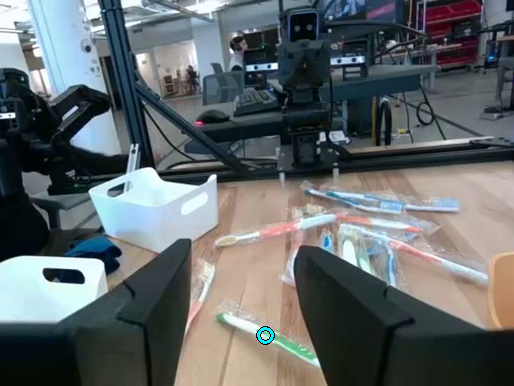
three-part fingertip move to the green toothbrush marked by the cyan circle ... Right 3.7 cm, then down 17.3 cm, then forward 15.4 cm.
